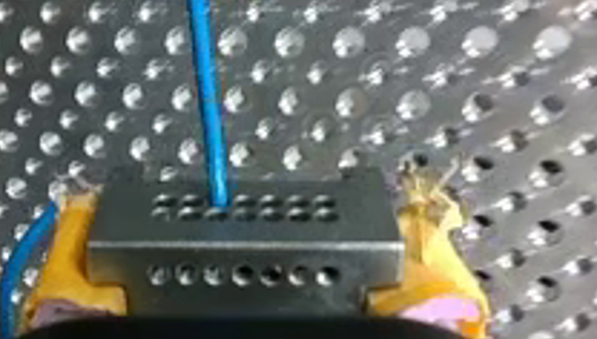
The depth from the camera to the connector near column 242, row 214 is 0.127 m.
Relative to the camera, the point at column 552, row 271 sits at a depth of 0.298 m.
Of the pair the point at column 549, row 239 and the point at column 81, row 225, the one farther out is the point at column 549, row 239.
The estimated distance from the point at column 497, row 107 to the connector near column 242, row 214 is 0.176 m.
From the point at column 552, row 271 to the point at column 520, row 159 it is 0.041 m.
